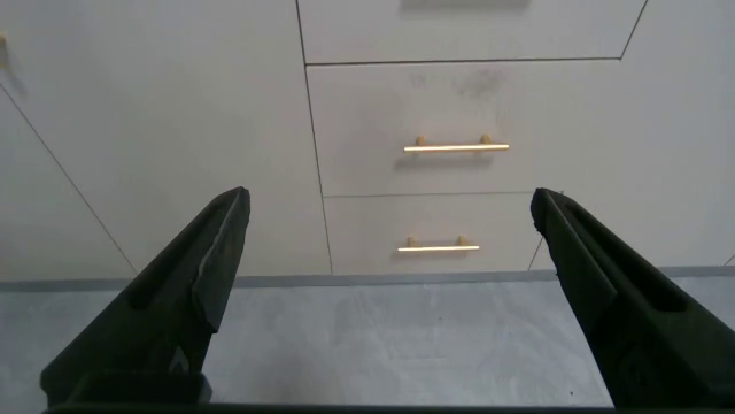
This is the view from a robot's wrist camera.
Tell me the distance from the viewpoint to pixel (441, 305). 0.755 m
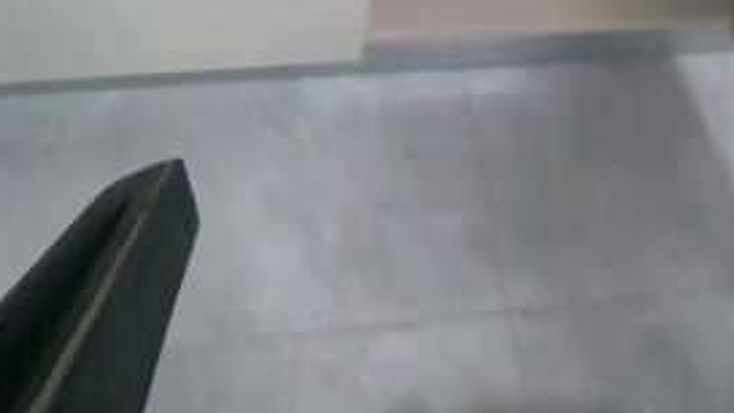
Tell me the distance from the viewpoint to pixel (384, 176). 0.840 m
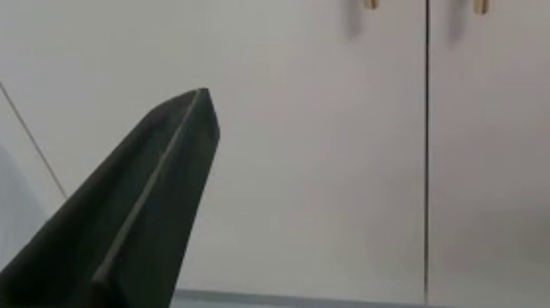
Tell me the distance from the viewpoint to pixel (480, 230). 0.613 m
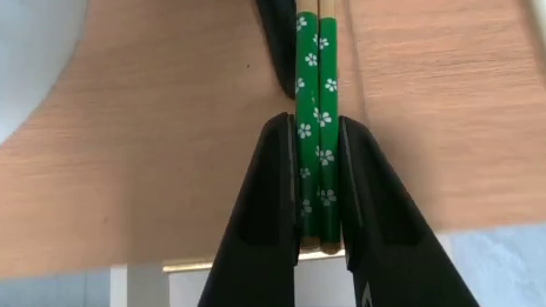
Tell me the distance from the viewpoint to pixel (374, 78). 0.155 m
